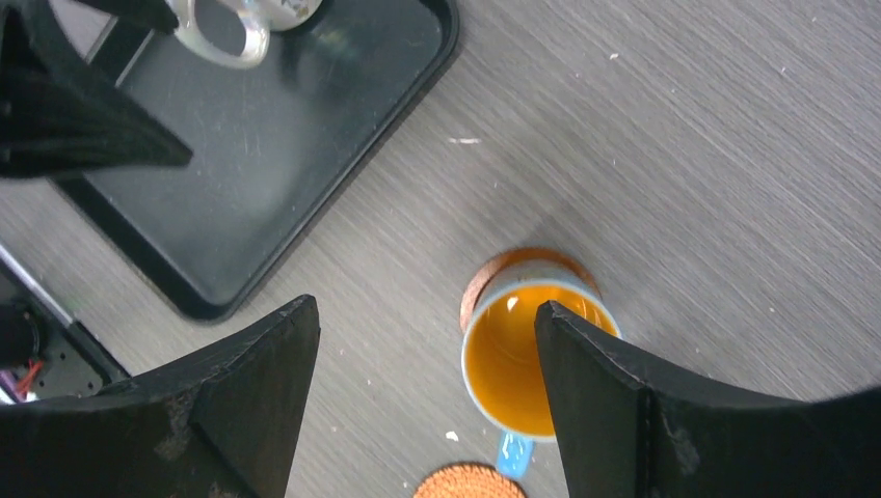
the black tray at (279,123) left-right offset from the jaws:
0.13 m to the left
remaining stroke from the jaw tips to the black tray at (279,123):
0.24 m
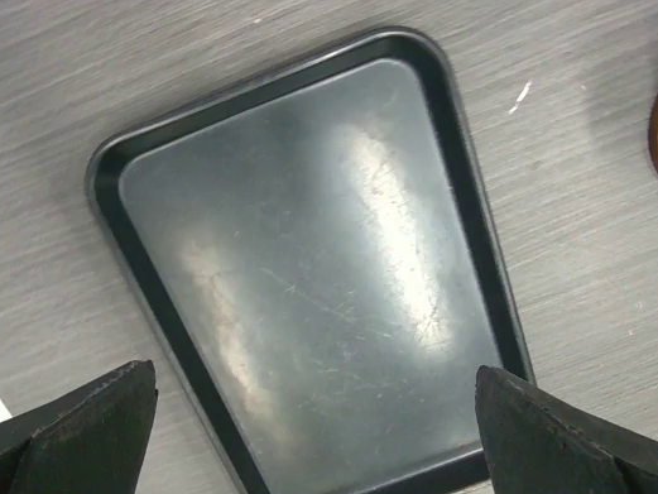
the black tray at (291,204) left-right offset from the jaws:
0.02 m to the left
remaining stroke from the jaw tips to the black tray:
0.21 m
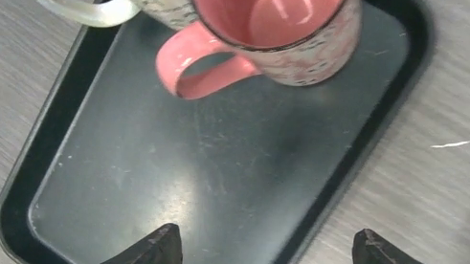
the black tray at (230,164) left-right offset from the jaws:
0.03 m to the left
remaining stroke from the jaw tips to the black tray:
0.15 m
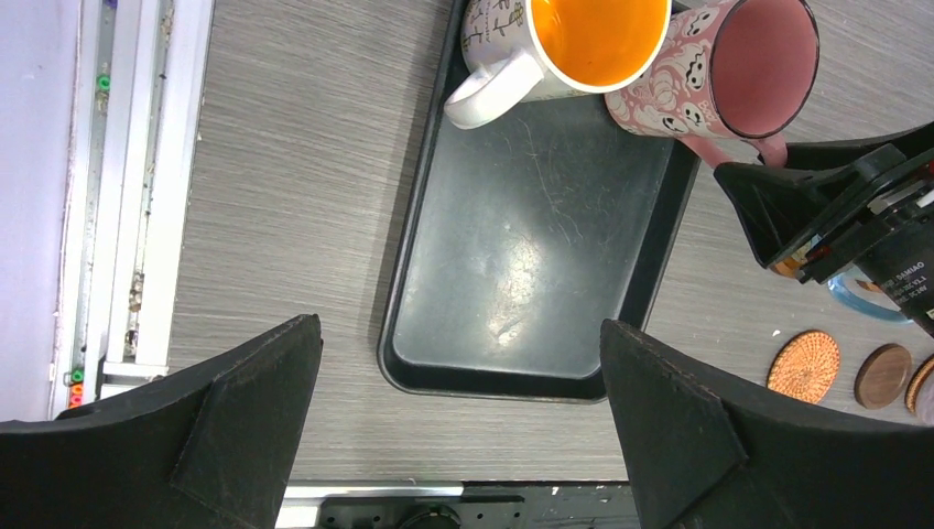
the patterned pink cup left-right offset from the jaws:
0.18 m to the right
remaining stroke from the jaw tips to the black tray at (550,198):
0.22 m
